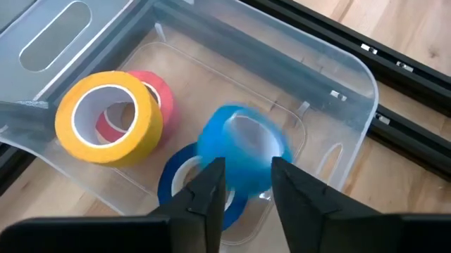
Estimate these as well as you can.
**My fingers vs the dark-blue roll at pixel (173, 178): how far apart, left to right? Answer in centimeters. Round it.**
I'd say 5 centimetres left.

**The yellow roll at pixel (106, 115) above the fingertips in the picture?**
Yes.

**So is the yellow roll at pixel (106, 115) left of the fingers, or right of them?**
Left, that's it.

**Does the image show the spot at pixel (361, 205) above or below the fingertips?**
In the image, the spot at pixel (361, 205) is below the fingertips.

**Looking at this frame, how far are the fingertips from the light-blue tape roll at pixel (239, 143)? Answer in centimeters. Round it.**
Around 3 centimetres, I'd say.

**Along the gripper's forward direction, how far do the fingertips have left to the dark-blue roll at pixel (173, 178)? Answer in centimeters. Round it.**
Around 4 centimetres to go.

